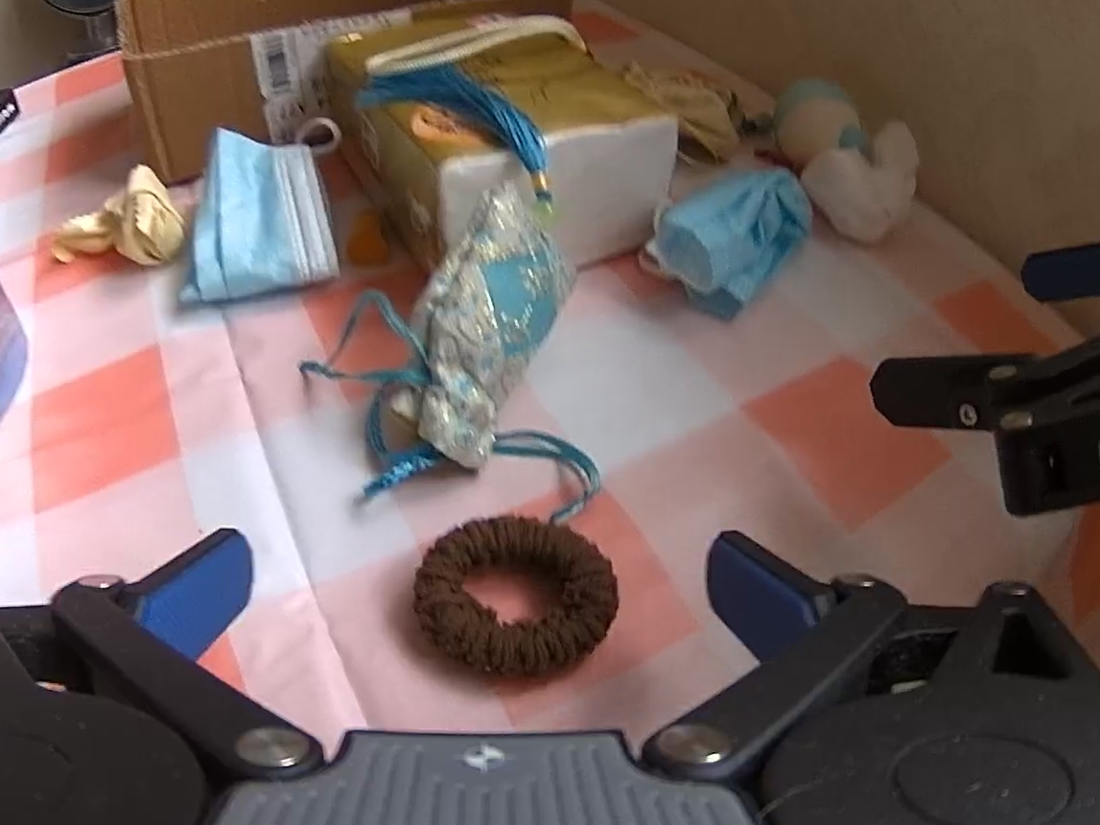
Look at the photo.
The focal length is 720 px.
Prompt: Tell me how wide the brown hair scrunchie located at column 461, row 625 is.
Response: 1.9 inches

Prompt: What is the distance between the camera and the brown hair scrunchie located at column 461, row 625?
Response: 6.2 inches

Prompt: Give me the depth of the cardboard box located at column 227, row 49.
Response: 10.9 inches

